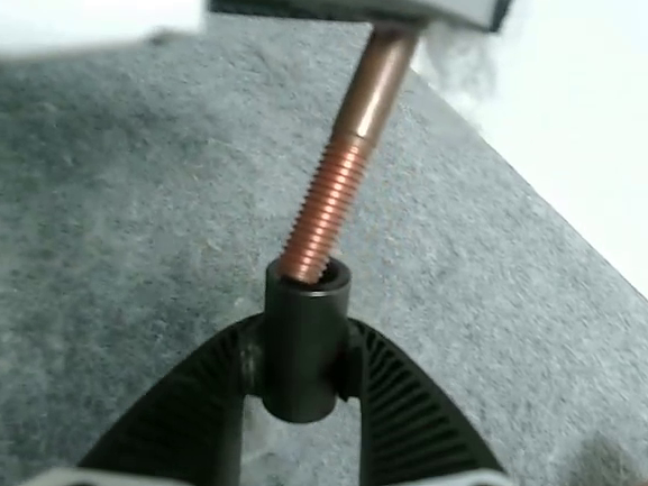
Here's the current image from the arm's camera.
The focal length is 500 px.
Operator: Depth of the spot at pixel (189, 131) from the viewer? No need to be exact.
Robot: 0.28m or so.
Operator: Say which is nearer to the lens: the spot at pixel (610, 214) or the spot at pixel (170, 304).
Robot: The spot at pixel (170, 304) sits closer.
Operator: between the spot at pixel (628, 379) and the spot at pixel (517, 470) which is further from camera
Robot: The spot at pixel (628, 379) is more distant.
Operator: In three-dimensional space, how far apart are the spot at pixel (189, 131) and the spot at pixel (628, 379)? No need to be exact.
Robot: Around 0.32m, point to point.
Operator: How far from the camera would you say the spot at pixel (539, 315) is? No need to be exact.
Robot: It's 0.33m away.
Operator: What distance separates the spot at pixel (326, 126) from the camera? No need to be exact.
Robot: 0.35m.
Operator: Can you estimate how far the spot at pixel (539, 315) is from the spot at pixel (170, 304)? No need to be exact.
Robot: Somewhere around 0.24m.
